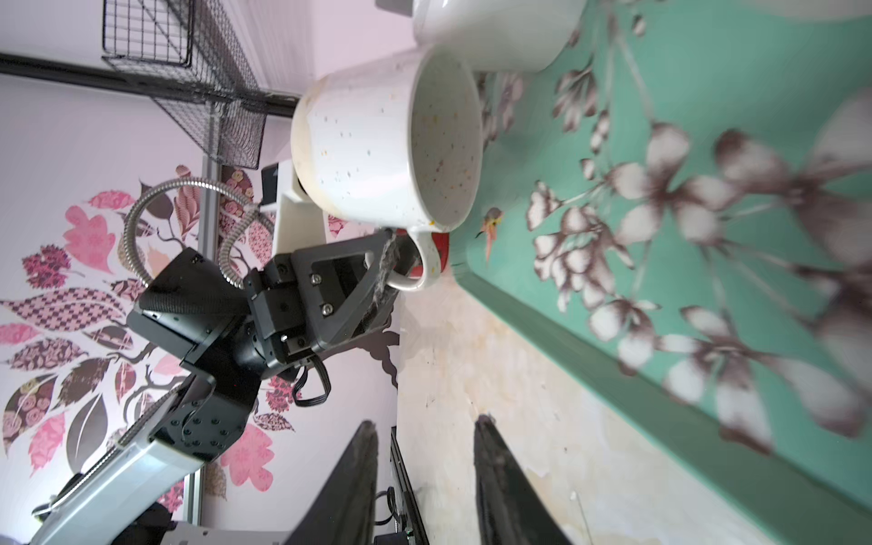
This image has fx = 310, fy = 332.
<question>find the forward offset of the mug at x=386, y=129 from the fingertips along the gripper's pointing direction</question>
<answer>9.3cm forward.</answer>
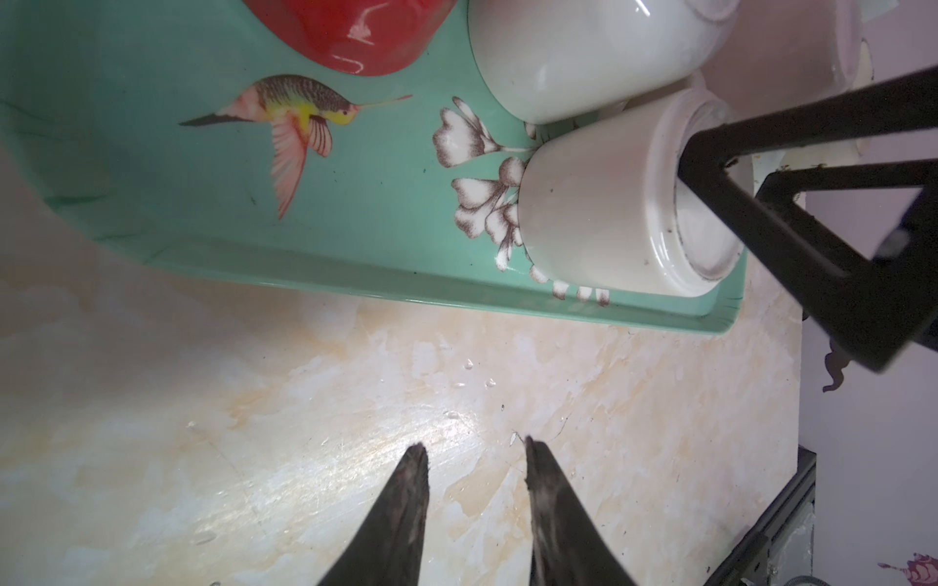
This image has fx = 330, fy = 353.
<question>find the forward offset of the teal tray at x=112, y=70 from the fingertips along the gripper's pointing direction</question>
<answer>5.5cm forward.</answer>
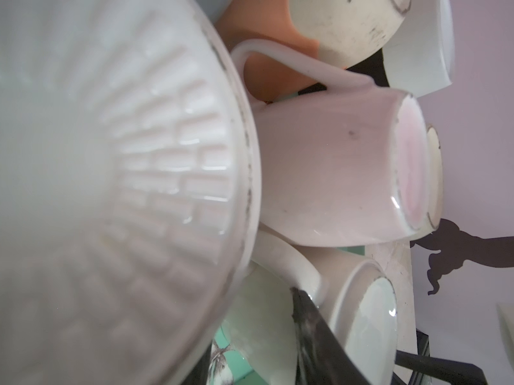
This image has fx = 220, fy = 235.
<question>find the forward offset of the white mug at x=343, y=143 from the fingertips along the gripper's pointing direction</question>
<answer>2.2cm forward.</answer>
